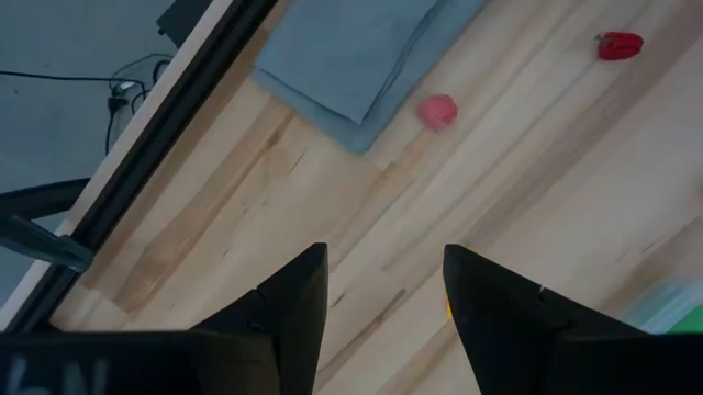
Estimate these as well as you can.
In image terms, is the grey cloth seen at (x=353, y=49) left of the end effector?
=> yep
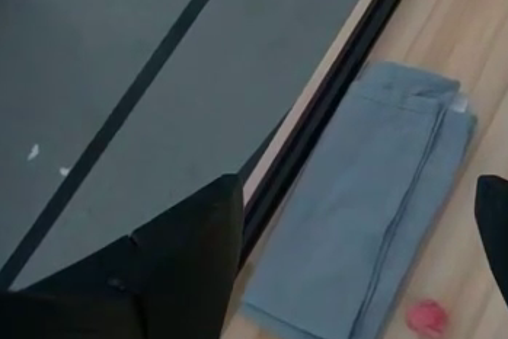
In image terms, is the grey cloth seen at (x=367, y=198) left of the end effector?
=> nope
